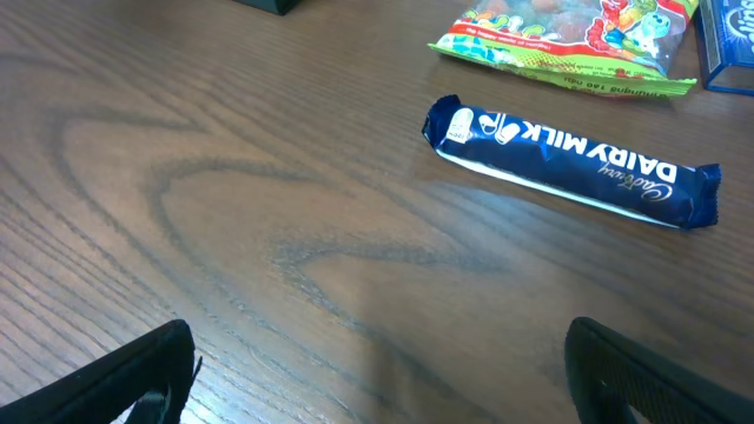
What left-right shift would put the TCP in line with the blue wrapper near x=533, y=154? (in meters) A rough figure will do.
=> right: 0.08 meters
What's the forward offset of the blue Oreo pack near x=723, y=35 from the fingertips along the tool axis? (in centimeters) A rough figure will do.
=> approx. 18 centimeters
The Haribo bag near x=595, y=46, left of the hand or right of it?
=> right
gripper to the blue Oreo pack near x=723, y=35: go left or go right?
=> right
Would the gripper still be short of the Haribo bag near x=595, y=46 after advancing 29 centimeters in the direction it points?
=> no
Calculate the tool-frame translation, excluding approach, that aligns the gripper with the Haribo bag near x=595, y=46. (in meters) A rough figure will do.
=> right: 0.13 meters, then up: 0.07 meters
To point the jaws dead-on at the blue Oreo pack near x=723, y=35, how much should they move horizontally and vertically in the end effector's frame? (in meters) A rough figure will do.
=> right: 0.21 meters, then up: 0.07 meters
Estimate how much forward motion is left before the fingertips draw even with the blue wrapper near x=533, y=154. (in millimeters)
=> approx. 113 millimeters
